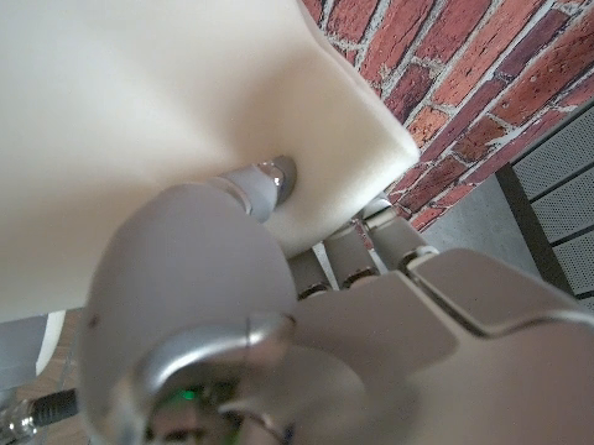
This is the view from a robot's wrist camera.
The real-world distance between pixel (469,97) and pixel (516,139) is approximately 0.160 meters.
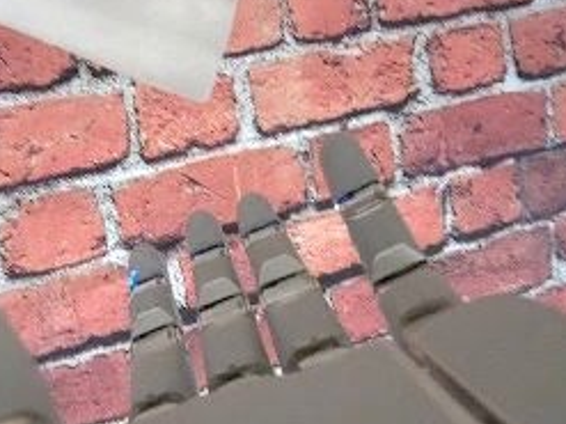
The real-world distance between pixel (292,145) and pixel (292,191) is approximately 0.039 meters.
